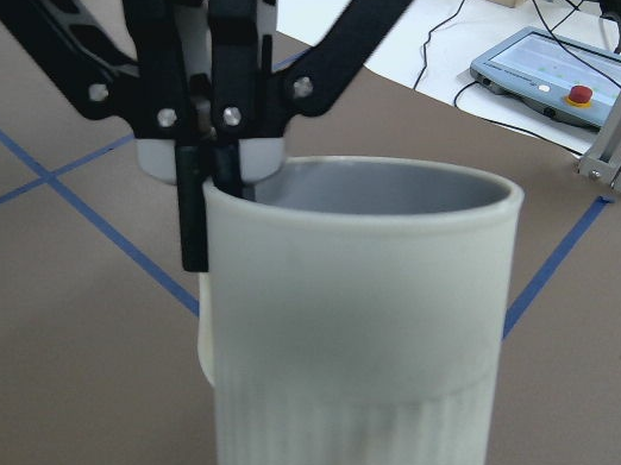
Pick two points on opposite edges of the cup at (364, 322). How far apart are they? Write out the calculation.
Actual size: about 8.4 cm
Opposite edges: (213, 322), (502, 322)
Apparent size = 502 - 213 = 289 px
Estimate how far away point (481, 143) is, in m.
0.591
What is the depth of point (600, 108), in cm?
78.1
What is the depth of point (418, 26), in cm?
105.5
